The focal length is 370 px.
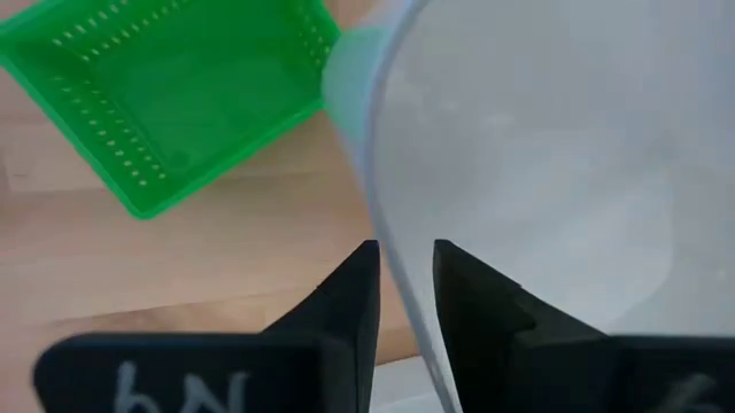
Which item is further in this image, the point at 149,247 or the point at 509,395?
the point at 149,247

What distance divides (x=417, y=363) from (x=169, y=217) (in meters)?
0.231

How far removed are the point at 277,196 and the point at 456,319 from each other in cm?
21.5

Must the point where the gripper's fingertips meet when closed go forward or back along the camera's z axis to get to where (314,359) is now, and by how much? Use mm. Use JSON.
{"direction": "back", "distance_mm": 70}

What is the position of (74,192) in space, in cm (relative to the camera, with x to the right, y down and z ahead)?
(-19.7, -0.9, 24.8)

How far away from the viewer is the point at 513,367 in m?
0.060

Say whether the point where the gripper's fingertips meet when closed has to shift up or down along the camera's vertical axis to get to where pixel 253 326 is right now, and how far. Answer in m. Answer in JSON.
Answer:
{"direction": "down", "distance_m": 0.075}

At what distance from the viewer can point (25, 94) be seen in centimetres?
23.4

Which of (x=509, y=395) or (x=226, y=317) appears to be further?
(x=226, y=317)

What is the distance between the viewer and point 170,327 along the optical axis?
0.900ft

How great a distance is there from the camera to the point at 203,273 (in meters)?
0.274

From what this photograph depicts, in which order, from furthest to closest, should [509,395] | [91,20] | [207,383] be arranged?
[91,20], [509,395], [207,383]

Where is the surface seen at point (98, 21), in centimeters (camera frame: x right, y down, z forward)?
(-15.7, -10.8, 21.5)

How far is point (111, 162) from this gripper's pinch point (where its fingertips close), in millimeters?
179

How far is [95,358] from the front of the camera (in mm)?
34

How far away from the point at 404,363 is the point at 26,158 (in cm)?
31.3

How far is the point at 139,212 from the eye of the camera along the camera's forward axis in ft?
0.625

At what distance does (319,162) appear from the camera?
0.282m

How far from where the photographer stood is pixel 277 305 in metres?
0.291

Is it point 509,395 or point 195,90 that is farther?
point 195,90

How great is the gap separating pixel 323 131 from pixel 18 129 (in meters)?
0.195

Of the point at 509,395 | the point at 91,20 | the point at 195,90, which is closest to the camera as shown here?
the point at 509,395

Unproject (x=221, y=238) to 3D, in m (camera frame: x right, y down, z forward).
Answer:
(-0.108, 0.023, 0.274)

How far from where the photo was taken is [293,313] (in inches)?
2.68

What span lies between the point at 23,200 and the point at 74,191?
30 millimetres

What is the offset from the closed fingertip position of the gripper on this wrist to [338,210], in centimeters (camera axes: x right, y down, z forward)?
(-3.4, -1.5, 18.2)

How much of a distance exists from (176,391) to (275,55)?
26.1 centimetres
